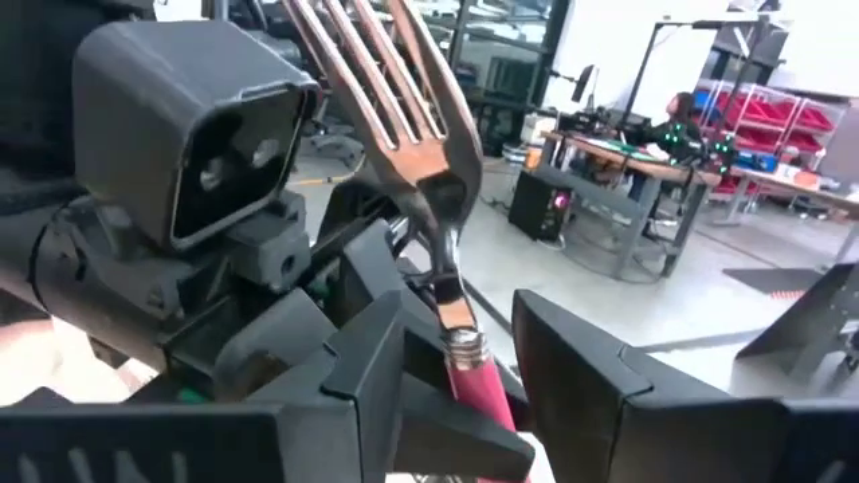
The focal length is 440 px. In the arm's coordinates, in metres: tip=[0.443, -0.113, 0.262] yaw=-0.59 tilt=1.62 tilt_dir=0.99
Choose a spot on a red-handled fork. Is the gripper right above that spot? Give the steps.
Red-handled fork: at (424, 158)
Going straight down, the gripper lands at: (460, 343)
Gap right in the image ≈ -0.017 m
Gap up in the image ≈ 0.010 m
Image right, in the arm's axes = (cos(yaw), sin(yaw)) = (cos(-0.59), sin(-0.59)) = (0.831, -0.556)
Image up, in the arm's axes = (-sin(yaw), cos(yaw)) = (0.556, 0.831)
Move = gap right × image right + gap up × image up = -0.017 × (0.831, -0.556) + 0.010 × (0.556, 0.831) = (-0.009, 0.018) m
Target = tip + move = (0.443, -0.113) + (-0.009, 0.018) = (0.434, -0.095) m
Distance to move = √((-0.009)² + 0.018²) = 0.02012 m
Lined up (within 0.02 m)? 0.02012 ≥ 0.02, so no
